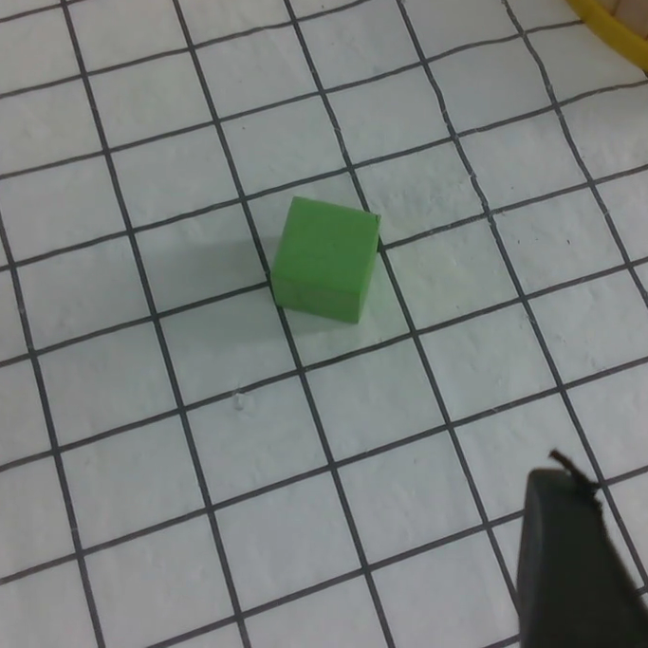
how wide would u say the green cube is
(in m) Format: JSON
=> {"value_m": 0.037}
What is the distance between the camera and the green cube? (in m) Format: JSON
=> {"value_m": 0.316}
